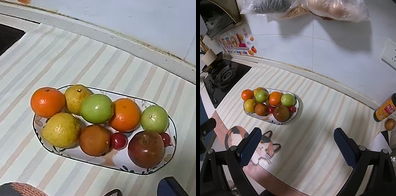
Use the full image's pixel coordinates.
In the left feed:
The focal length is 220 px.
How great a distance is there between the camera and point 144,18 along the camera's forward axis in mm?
477

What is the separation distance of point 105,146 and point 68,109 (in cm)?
10.6

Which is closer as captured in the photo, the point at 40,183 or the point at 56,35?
the point at 40,183

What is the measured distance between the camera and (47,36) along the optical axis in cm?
58.9

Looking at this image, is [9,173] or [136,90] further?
[136,90]

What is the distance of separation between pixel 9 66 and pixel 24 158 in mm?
257

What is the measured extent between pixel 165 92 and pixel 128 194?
0.840ft

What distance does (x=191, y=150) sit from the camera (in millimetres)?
411

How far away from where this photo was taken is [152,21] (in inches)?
18.49

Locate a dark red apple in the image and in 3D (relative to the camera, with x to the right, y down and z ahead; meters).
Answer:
[146, 149], at (0.081, 0.082, 0.341)

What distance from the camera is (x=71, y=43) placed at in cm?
57.5

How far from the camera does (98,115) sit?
36.0cm

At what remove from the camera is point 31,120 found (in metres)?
0.43

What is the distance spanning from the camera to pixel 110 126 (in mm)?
421

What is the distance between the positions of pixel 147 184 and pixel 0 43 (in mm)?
529

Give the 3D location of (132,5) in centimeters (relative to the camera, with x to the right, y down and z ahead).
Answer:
(8.5, -21.4, 46.4)

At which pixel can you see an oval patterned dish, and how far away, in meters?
[170, 154], 0.375 meters

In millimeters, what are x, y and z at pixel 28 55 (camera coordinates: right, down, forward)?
(-181, -114, 540)

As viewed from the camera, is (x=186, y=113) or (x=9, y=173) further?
(x=186, y=113)
